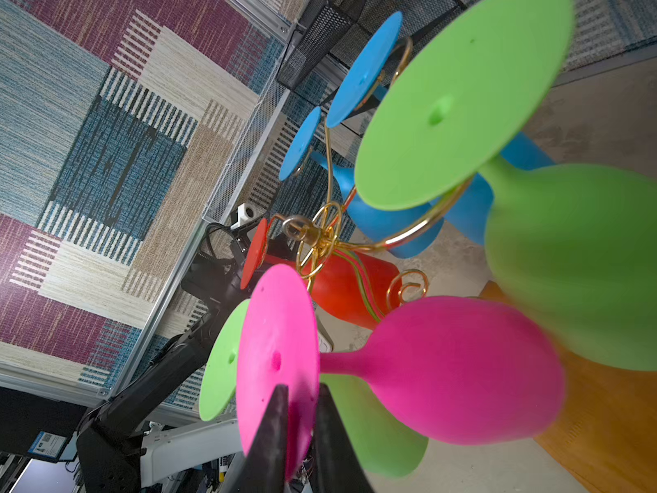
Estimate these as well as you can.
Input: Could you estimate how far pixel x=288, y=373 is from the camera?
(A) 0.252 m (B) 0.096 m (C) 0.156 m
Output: (B)
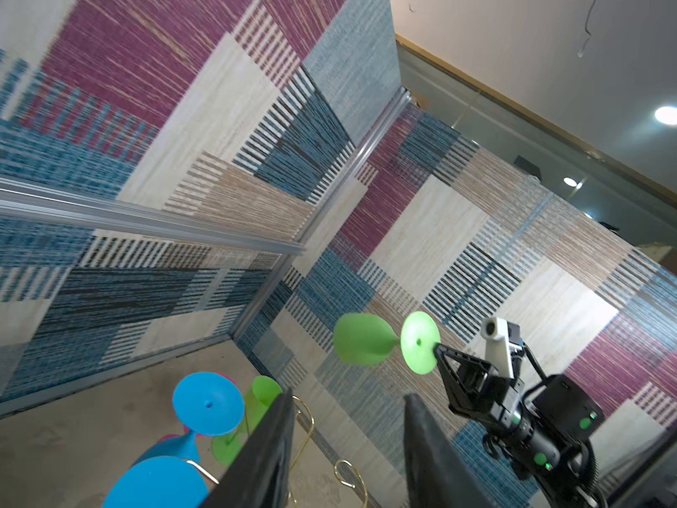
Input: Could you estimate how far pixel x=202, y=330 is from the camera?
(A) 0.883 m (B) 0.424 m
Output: (A)
